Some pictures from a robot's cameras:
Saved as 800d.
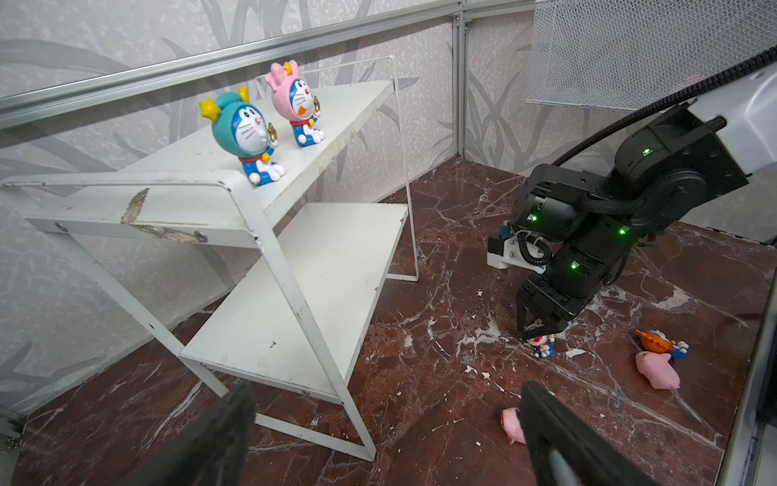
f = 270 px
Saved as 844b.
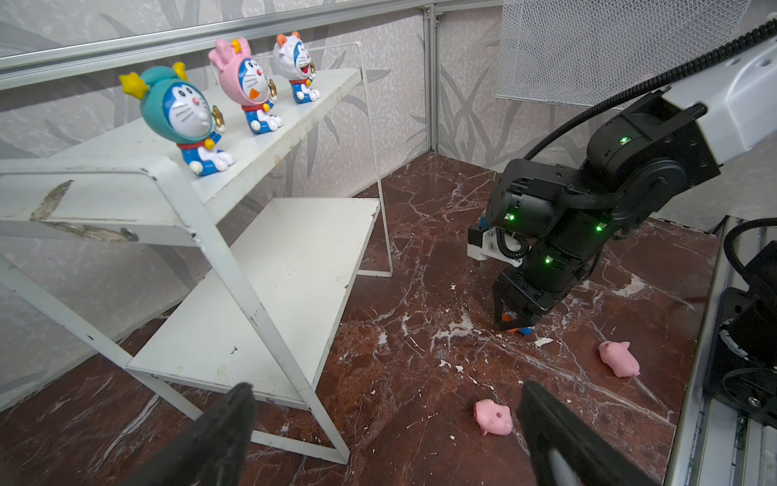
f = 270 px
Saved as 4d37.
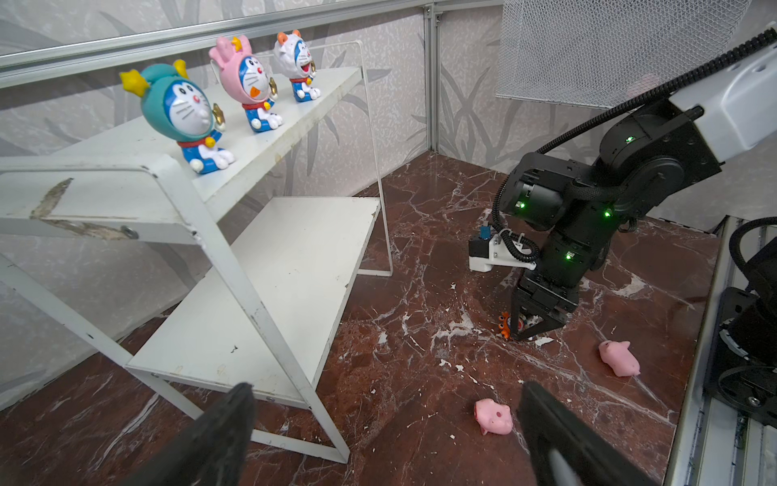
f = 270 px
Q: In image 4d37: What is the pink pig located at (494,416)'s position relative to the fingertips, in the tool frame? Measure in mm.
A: Relative to the gripper's fingertips, the pink pig located at (494,416) is positioned 129 millimetres right, 229 millimetres down and 139 millimetres forward.
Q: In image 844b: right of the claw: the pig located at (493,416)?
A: Yes.
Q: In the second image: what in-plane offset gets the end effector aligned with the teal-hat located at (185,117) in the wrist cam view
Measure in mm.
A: To face the teal-hat located at (185,117) head-on, the hand should translate 95 millimetres left and 79 millimetres up.
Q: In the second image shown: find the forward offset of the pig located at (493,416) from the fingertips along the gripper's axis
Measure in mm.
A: The gripper's remaining advance to be level with the pig located at (493,416) is 139 millimetres.
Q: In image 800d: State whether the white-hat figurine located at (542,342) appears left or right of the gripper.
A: The white-hat figurine located at (542,342) is positioned to the gripper's right.
